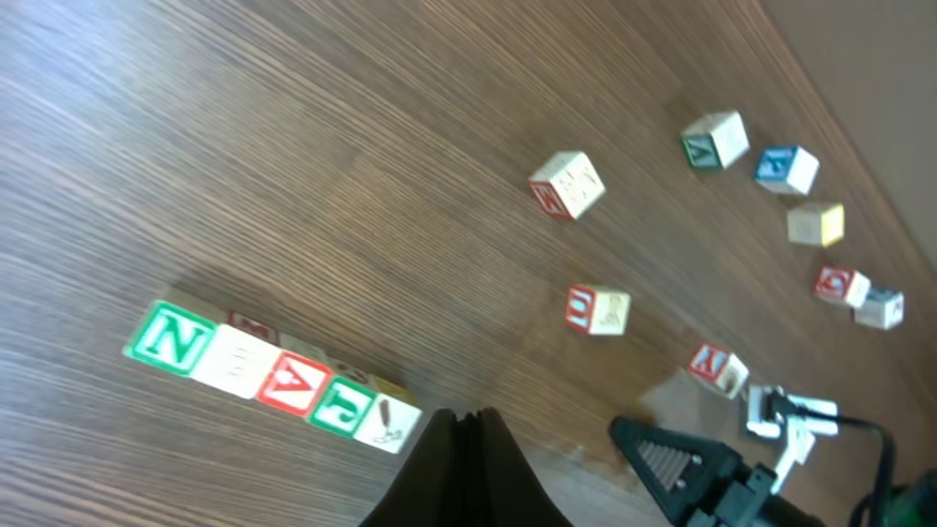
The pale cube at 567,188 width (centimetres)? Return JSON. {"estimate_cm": 4.2}
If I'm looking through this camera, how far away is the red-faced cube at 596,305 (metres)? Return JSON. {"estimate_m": 0.319}
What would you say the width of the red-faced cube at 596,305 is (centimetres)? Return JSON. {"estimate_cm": 4.2}
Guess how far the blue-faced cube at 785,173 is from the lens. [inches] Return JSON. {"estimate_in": 14.9}
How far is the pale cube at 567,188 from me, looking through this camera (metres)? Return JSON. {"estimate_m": 0.292}
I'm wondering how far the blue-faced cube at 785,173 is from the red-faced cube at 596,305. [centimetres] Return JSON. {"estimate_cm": 20.5}
